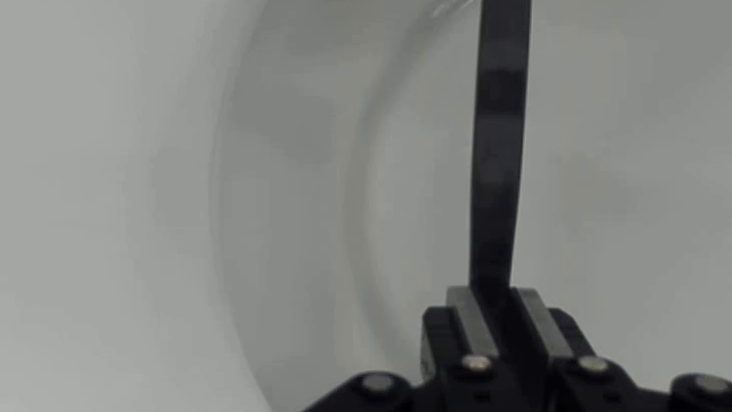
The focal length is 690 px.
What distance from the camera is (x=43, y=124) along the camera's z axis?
221 millimetres

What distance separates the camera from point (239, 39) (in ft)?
0.716

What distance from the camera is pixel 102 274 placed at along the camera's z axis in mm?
228

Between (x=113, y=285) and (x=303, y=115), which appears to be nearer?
(x=303, y=115)

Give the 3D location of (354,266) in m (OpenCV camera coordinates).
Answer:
(-0.004, 0.019, 0.214)

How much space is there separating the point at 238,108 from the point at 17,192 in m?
0.085

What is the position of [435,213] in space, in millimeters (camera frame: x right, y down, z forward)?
(22, 3, 217)

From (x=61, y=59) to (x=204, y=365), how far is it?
10.9 centimetres

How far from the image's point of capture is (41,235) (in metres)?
0.226

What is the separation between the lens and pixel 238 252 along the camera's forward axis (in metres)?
0.202

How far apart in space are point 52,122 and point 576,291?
0.578ft

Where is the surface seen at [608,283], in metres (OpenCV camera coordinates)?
(0.078, 0.025, 0.220)

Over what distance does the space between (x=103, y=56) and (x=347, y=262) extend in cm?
10.0

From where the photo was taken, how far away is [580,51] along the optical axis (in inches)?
8.35

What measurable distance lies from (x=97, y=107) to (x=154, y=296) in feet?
0.211

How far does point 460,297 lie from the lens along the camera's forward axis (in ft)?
0.521

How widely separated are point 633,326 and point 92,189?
0.181m

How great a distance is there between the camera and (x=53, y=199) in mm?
225

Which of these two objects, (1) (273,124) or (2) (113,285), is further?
(2) (113,285)

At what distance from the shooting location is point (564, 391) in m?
0.120
